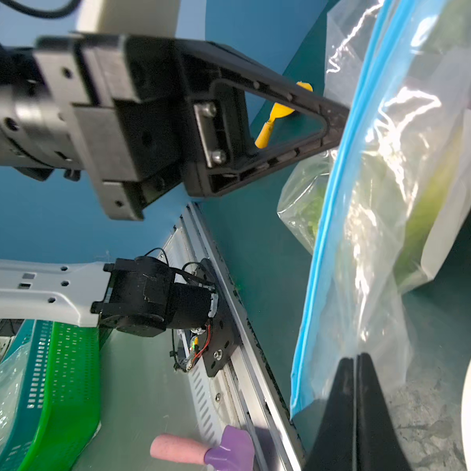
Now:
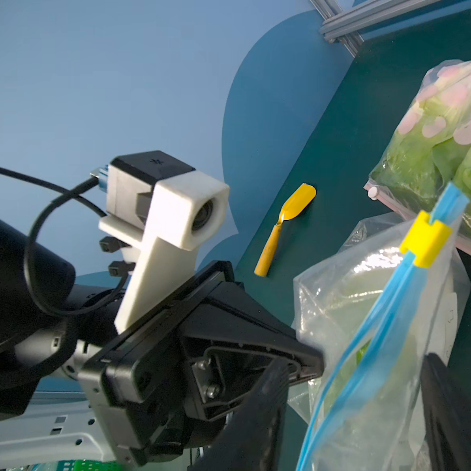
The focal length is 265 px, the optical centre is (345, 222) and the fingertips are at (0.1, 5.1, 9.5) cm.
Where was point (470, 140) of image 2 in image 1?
out of view
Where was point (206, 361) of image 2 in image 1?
[211, 107]
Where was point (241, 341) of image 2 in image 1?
[255, 79]
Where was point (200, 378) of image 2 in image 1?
[205, 130]
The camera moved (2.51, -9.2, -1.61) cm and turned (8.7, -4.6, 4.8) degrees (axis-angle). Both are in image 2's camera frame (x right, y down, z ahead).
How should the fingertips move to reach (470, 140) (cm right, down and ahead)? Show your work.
Match in image 1: out of view, so can't triangulate
Depth by eye ≈ 24.7 cm
Right of the camera ≈ 11.6 cm
Down from the camera ≈ -7.1 cm
Offset = (right, down, depth) - fingertips = (11.6, -7.1, 24.7) - (0.1, 5.1, 9.5) = (11.5, -12.2, 15.2) cm
Between the fingers? no
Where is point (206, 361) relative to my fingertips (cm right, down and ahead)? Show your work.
Match in image 1: (211, 107)
Lens distortion: small, but non-square pixels can throw off triangulation
Depth by eye ≈ 14.5 cm
Right of the camera ≈ -7.6 cm
Down from the camera ≈ 7.1 cm
Offset = (right, down, depth) - fingertips = (-7.6, 7.1, 14.5) - (0.1, 5.1, 9.5) = (-7.7, 2.0, 5.0) cm
Between the fingers? no
